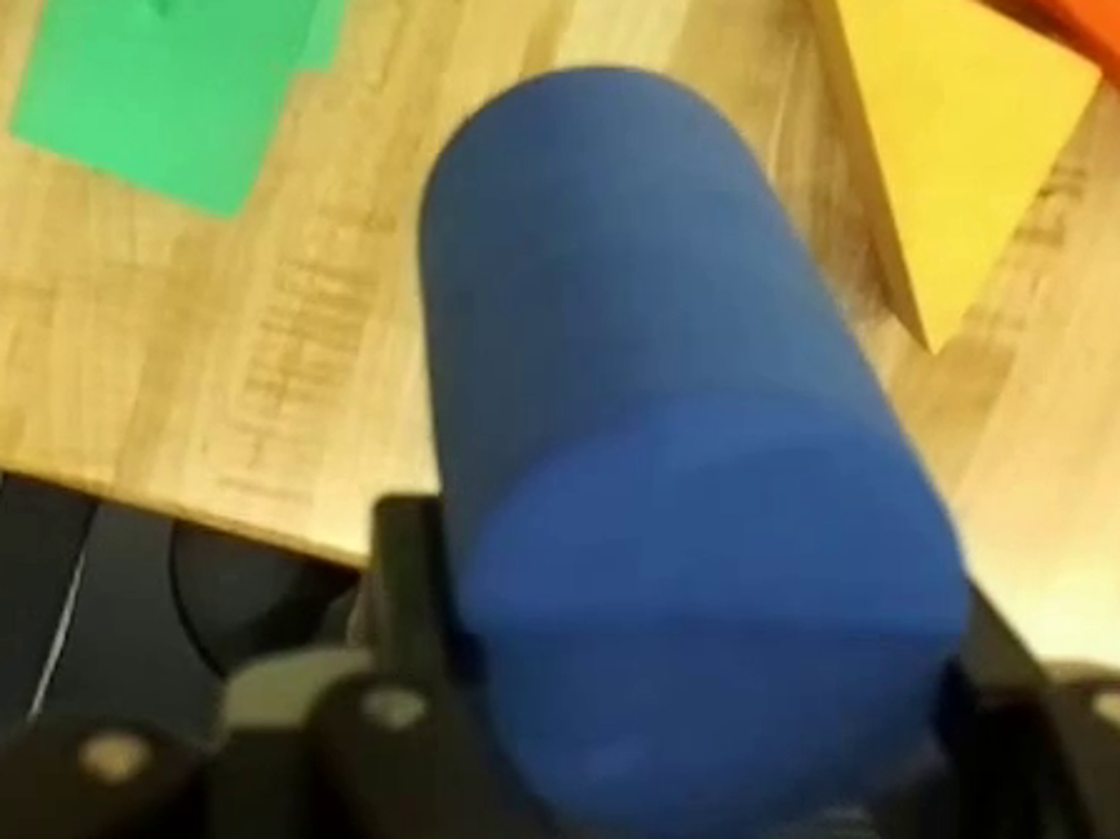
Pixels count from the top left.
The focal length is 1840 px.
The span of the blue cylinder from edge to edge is 3.6 centimetres.
